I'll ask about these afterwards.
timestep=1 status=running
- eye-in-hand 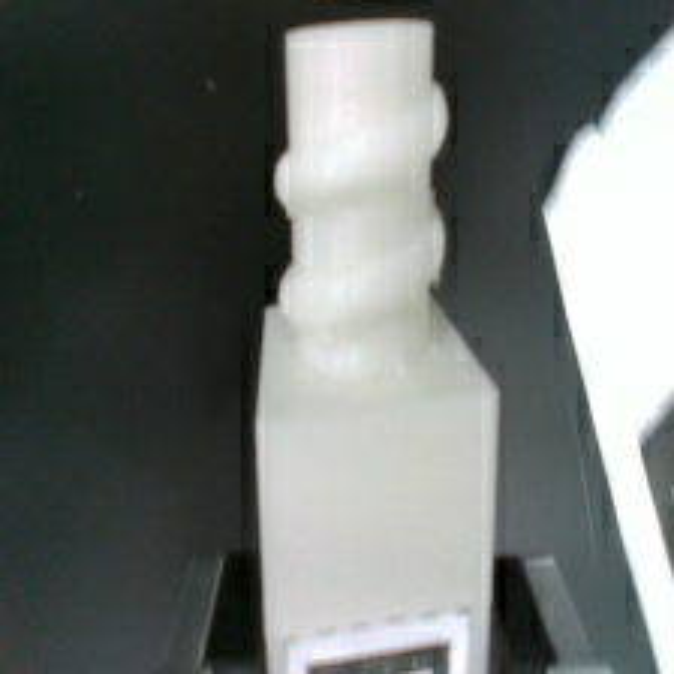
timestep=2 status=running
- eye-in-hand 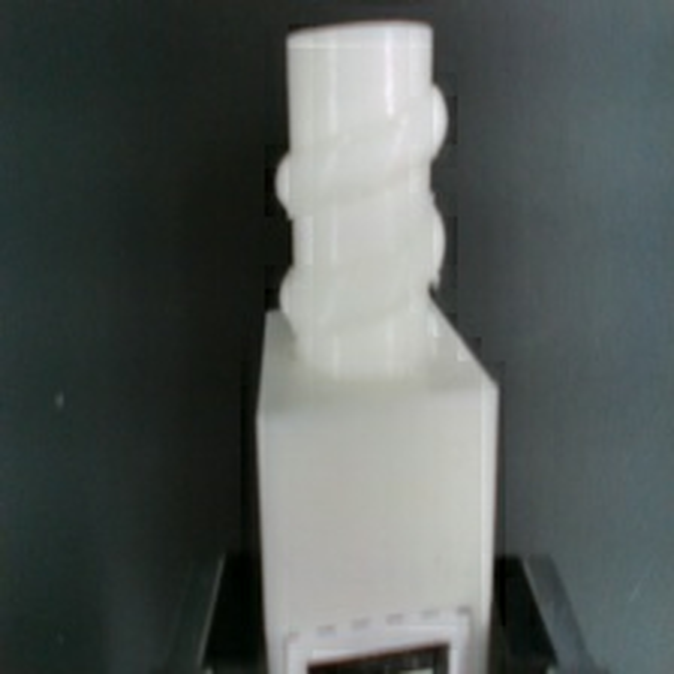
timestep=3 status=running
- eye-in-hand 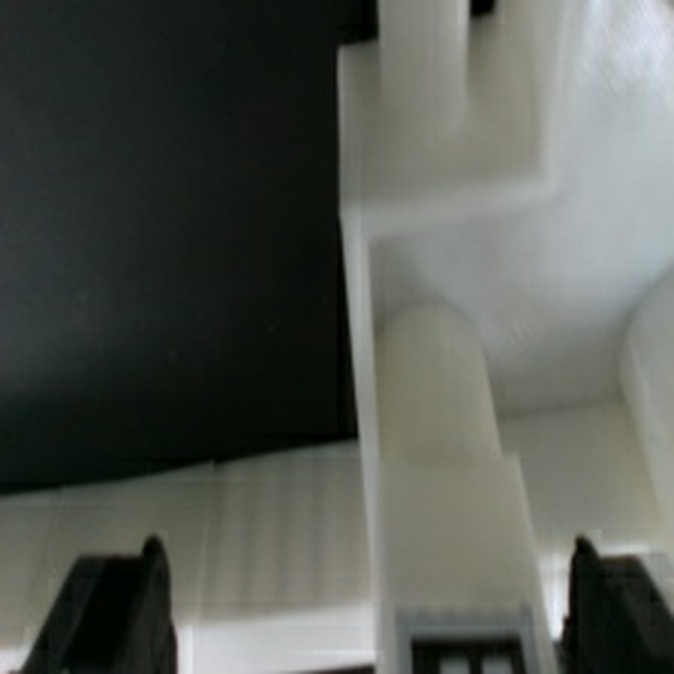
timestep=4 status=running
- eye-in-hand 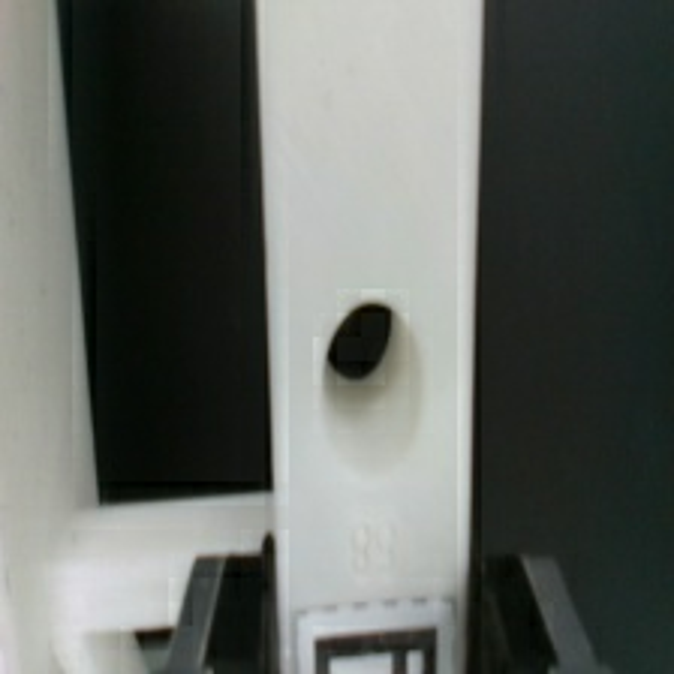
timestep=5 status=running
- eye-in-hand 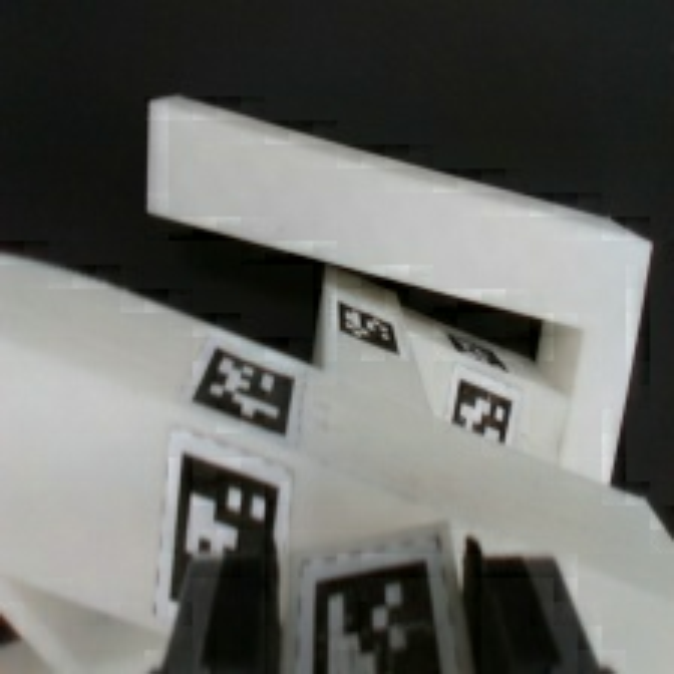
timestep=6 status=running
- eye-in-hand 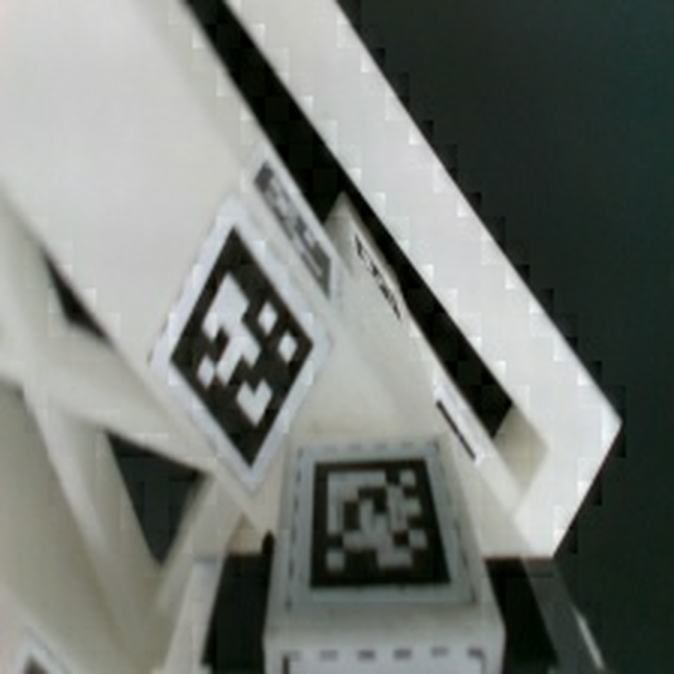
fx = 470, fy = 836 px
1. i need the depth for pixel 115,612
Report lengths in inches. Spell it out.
four inches
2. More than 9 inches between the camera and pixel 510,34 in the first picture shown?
no
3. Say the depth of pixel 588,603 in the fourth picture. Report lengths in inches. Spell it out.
six inches
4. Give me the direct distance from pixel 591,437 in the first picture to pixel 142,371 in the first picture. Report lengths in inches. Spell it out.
four inches
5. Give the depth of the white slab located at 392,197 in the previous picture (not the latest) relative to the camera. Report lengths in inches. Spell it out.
six inches
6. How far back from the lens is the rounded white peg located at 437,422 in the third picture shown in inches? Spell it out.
four inches
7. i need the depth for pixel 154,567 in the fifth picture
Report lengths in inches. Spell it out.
four inches
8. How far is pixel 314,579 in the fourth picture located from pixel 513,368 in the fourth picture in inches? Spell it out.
four inches
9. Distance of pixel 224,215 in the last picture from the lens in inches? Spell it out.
three inches
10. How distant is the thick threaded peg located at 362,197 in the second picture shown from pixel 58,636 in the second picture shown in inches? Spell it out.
three inches
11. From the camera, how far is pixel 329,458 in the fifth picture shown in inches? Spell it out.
four inches
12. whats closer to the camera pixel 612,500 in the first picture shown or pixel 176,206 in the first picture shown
pixel 176,206 in the first picture shown
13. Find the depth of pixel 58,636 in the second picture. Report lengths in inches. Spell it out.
four inches
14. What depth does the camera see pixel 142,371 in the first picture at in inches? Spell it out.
four inches
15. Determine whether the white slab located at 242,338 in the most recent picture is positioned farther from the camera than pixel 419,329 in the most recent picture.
no
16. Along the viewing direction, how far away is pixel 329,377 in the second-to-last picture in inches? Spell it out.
five inches
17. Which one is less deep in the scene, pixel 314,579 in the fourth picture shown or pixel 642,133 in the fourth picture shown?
pixel 314,579 in the fourth picture shown
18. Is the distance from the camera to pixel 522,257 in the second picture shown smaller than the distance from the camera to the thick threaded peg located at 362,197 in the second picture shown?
no
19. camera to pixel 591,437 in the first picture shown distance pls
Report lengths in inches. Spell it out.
five inches
